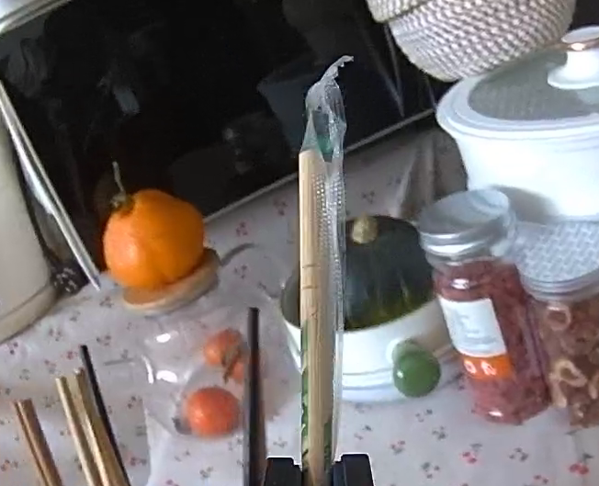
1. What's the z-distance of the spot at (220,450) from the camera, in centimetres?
52.0 centimetres
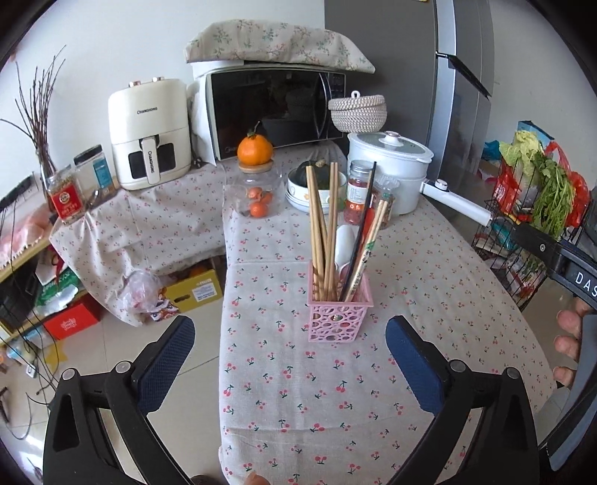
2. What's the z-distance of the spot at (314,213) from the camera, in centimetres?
27.9 centimetres
